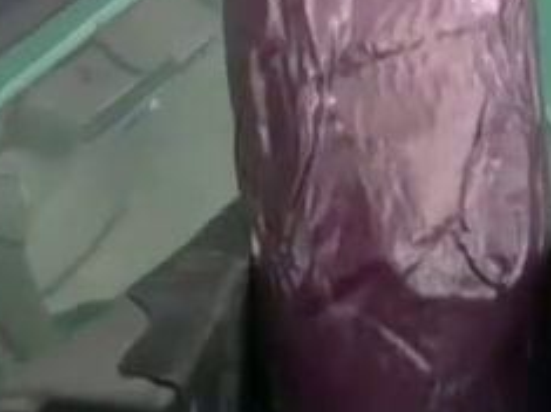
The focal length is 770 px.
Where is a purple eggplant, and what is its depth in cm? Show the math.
Pixel: (388, 106)
Edges: (237, 154), (543, 127)
Size in the image = sqrt((543 - 237)^2 + (154 - 127)^2) = 307 px
Real size: about 3.4 cm
Depth = focal length * real size / size in the image = 770 * 3.4 / 307 = 8.5 cm
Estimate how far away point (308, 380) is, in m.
0.079
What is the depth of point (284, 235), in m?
0.080
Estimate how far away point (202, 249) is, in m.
0.085
